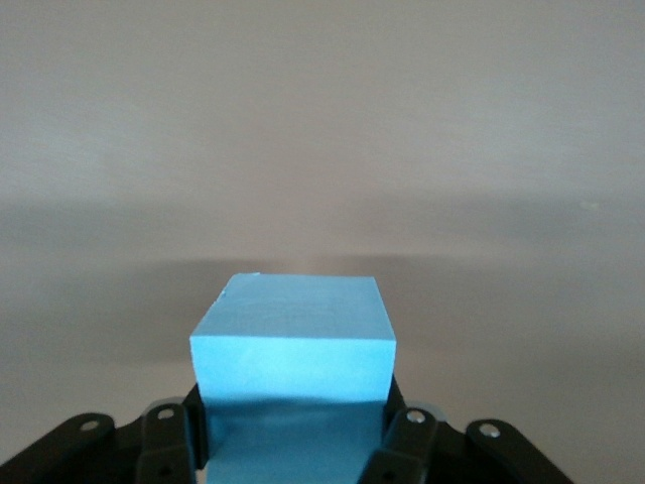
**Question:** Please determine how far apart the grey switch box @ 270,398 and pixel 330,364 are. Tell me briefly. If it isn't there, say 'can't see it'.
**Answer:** can't see it

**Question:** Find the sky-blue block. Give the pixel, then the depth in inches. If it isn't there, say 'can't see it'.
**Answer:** 292,342, 4.4 in

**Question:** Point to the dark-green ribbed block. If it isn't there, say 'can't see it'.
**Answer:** can't see it

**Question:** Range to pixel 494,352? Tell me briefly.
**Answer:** About 11.3 in from the camera.

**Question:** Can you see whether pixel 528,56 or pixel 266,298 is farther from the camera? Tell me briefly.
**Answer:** Pixel 528,56 is further away.

